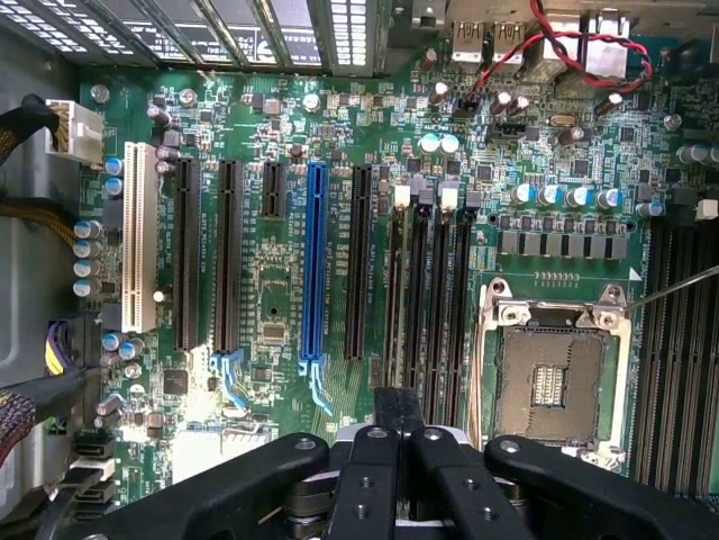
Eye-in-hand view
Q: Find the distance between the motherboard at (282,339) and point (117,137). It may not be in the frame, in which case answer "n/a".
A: 12.2 cm
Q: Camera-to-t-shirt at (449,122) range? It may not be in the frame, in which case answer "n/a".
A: n/a
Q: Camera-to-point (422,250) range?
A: 20.7 cm
